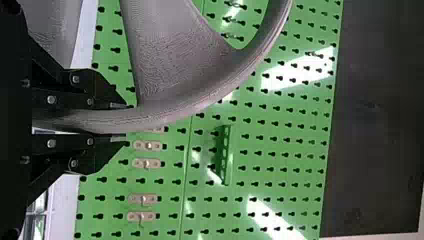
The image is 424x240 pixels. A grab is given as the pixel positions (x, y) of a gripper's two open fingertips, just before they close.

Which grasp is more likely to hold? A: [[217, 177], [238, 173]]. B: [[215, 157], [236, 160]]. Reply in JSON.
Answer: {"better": "B", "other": "off_balance"}

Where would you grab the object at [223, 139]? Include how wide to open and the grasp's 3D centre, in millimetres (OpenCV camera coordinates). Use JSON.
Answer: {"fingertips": [[214, 165], [237, 150]], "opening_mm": 77, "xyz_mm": [37, 101, 611]}

